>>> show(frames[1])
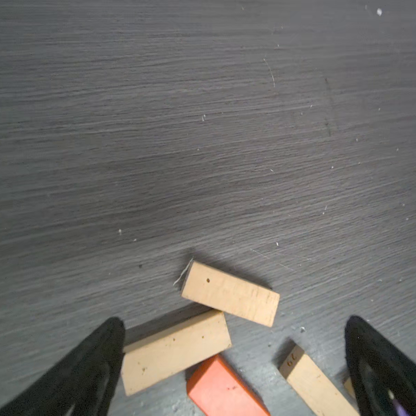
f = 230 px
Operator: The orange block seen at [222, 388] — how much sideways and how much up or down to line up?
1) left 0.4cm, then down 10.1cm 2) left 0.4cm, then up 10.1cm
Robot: 1)
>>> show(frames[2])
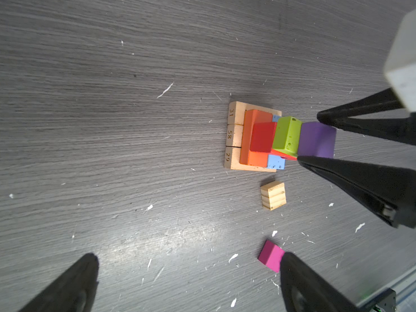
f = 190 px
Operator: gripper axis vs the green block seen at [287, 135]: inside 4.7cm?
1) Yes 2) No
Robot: 2)
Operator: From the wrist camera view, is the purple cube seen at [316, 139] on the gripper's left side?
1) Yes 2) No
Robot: 2)
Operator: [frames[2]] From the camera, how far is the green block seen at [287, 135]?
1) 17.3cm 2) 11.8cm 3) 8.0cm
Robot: 1)
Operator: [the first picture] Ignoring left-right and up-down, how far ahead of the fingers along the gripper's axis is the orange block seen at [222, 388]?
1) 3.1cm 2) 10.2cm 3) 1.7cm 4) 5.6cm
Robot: 1)
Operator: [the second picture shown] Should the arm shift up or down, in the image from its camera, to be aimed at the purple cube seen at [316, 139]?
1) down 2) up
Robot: 2)
